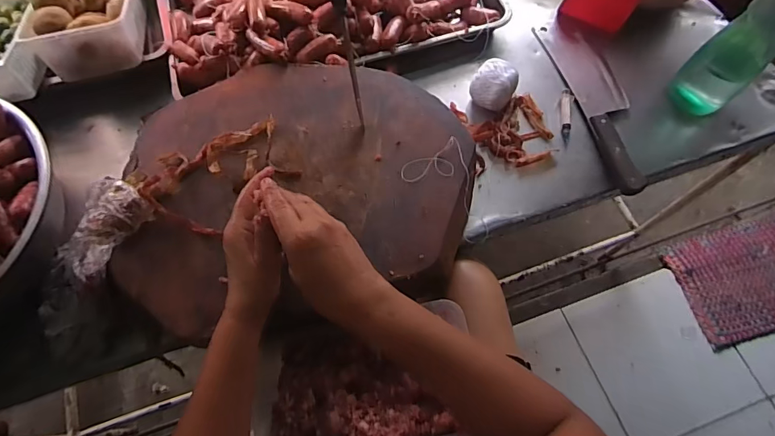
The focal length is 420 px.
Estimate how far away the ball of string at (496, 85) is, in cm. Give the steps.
Edges: (505, 60), (482, 107)
Physical size: about 8.4 cm
Size in pixels = sqrt((505 - 482)^2 + (107 - 60)^2) = 52 px
Depth = focal length * physical size / size in pixels = 420 * 8.4 / 52 = 67.8 cm
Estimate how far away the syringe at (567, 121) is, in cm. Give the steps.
Edges: (567, 89), (564, 147)
Physical size: about 9.3 cm
Size in pixels = sqrt((567 - 564)^2 + (147 - 89)^2) = 58 px
Depth = focal length * physical size / size in pixels = 420 * 9.3 / 58 = 67.3 cm
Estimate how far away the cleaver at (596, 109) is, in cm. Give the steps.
Edges: (557, 16), (646, 185)
Physical size: about 30.9 cm
Size in pixels = sqrt((646 - 557)^2 + (185 - 16)^2) = 191 px
Depth = focal length * physical size / size in pixels = 420 * 30.9 / 191 = 67.9 cm
